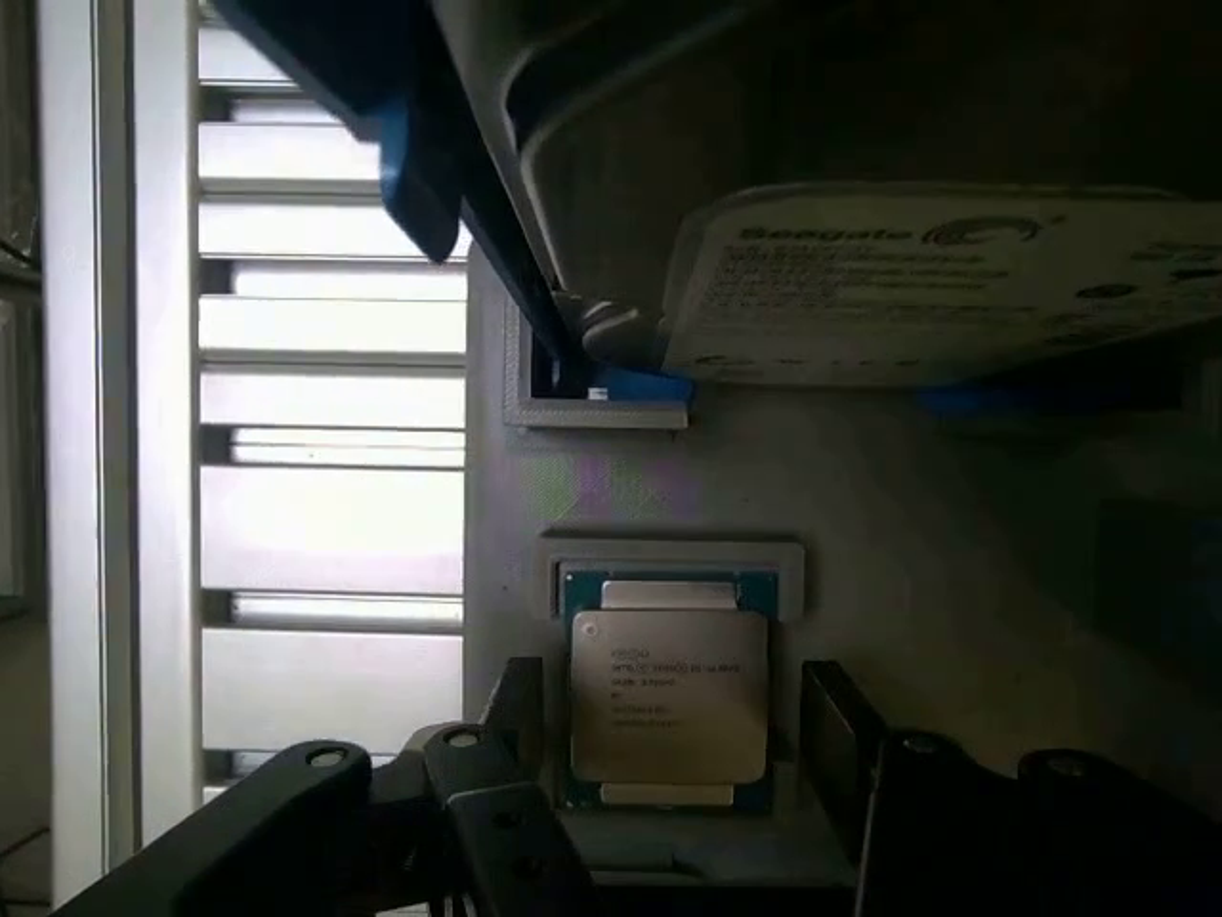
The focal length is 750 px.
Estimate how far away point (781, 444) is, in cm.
16.9
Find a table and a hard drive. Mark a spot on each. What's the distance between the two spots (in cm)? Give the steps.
Table: at (325, 514), depth ≈ 18.0 cm
Hard drive: at (934, 268), depth ≈ 6.7 cm
Offset across the image ≈ 10.2 cm
Depth offset = 18.0 - 6.7 = 11.3 cm
Total distance = √(offset across the image² + depth offset²) = √(10.2² + 11.3²) = 15.2 cm
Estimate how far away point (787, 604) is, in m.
0.161
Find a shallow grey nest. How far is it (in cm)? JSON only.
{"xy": [667, 556], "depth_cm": 16.1}
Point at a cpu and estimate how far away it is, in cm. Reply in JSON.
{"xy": [667, 692], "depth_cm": 15.9}
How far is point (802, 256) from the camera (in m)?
0.064
